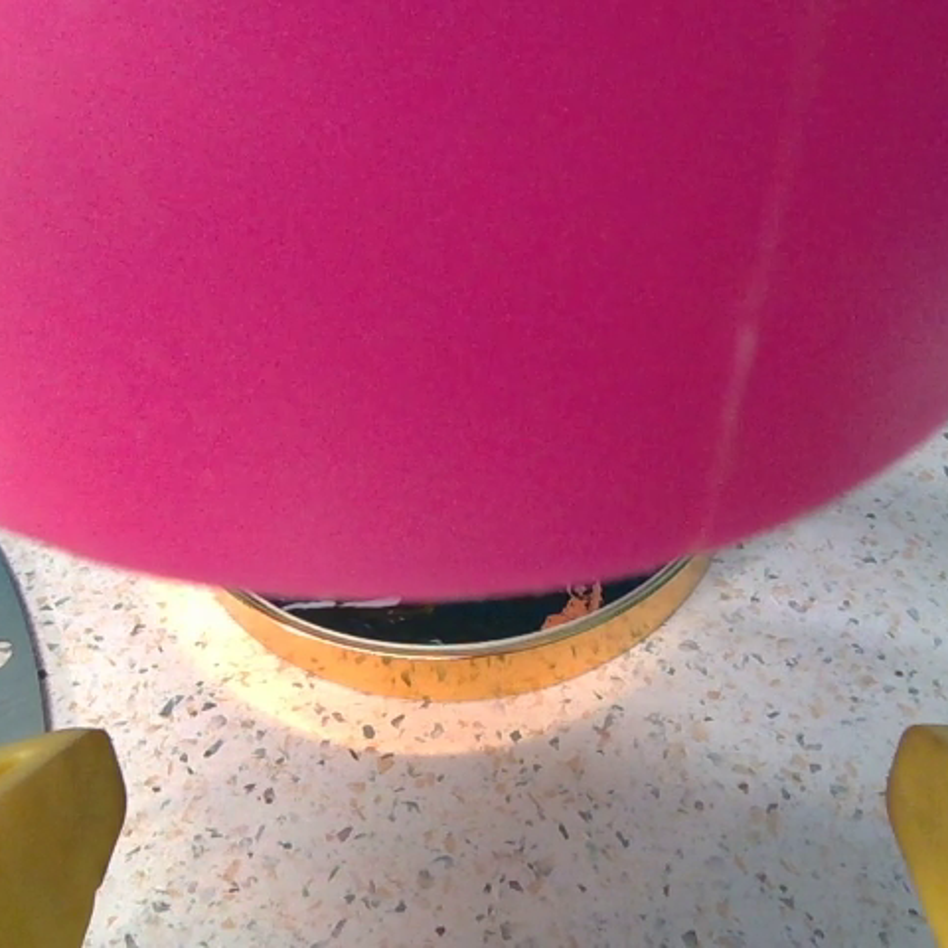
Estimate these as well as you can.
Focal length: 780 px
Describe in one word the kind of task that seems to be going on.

Manipulation

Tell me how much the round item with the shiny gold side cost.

Can't tell from the photo

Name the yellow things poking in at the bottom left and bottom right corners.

Gripper fingers

fingertips—the round gold tin at <469, 642> distance, in metres?

Around 0.073 meters

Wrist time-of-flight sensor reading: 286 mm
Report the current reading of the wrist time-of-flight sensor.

286 mm

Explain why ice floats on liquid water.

Ice floats because it is less dense than liquid water.

